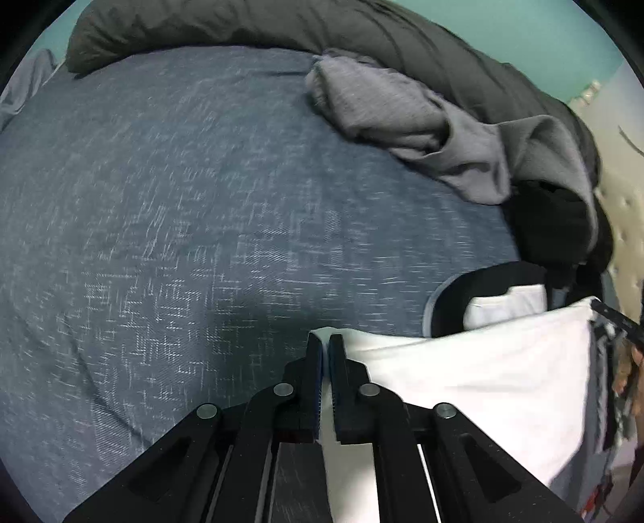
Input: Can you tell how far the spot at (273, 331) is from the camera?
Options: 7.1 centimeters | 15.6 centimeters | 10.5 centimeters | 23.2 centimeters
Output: 15.6 centimeters
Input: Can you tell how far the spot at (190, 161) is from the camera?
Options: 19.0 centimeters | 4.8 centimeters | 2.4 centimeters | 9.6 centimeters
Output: 19.0 centimeters
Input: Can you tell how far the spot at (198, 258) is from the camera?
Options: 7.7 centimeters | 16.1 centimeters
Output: 16.1 centimeters
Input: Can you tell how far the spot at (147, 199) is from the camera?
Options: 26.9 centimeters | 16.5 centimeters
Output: 16.5 centimeters
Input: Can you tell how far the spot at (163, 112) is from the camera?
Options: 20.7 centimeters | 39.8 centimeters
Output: 20.7 centimeters
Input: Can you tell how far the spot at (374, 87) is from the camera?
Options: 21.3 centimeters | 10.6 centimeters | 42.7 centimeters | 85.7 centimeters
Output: 21.3 centimeters
